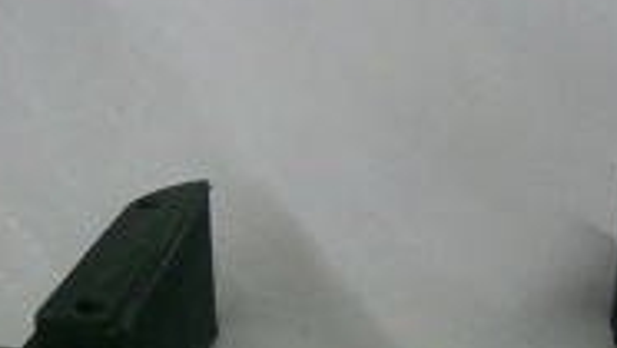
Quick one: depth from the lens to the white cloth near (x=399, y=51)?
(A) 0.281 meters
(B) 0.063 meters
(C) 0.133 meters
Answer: C
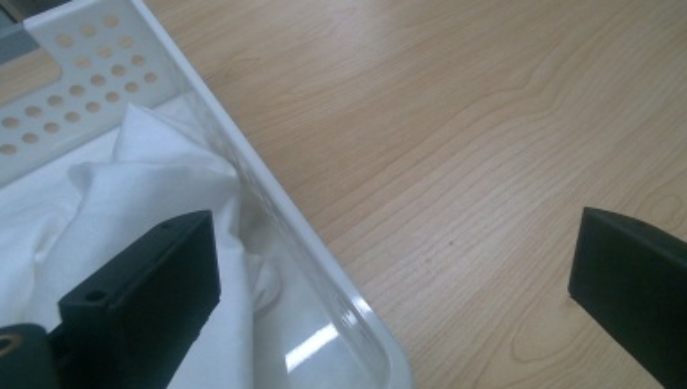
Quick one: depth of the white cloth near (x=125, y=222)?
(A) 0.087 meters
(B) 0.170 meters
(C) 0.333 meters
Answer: B
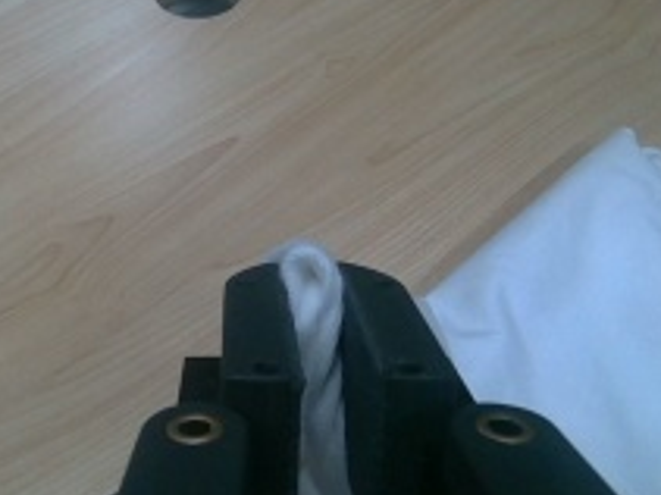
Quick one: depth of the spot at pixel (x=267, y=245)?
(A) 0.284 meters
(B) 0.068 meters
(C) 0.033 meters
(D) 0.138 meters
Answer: A
